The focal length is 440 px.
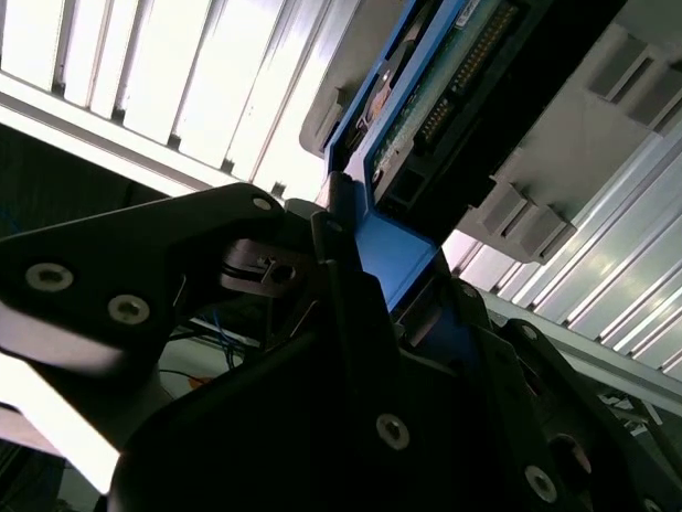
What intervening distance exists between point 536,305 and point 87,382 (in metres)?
0.374

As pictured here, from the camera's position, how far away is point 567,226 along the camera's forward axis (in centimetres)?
30.5

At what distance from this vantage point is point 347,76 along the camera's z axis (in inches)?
10.84

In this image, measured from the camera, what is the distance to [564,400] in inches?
4.01

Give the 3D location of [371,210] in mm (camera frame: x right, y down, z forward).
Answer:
(9, -13, 123)

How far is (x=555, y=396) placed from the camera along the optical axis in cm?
10.3

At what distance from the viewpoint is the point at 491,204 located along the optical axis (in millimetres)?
313

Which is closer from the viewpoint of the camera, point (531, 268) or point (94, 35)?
point (94, 35)

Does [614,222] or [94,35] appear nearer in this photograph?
[94,35]

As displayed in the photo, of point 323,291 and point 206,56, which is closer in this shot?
point 323,291

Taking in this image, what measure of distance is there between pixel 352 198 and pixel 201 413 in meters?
0.091

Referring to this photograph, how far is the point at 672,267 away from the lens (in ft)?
1.154

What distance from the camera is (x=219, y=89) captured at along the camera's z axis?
11.35 inches

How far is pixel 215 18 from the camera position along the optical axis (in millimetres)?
266

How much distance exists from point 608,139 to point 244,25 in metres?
0.252

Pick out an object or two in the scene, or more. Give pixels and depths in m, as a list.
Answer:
- blue bracket [395, 255]: 0.127 m

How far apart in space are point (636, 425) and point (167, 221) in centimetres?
194.2

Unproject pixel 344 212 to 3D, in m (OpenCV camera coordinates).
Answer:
(0.001, -0.013, 0.130)
